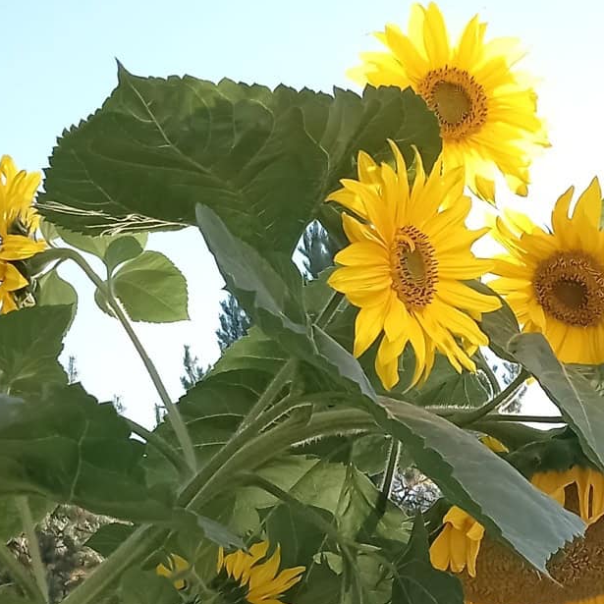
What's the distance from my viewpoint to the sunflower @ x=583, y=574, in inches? That's 72 in.
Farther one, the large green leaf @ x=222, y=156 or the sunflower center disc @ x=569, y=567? The more distant is the sunflower center disc.
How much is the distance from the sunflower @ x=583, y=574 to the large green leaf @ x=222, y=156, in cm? 50 cm or so.
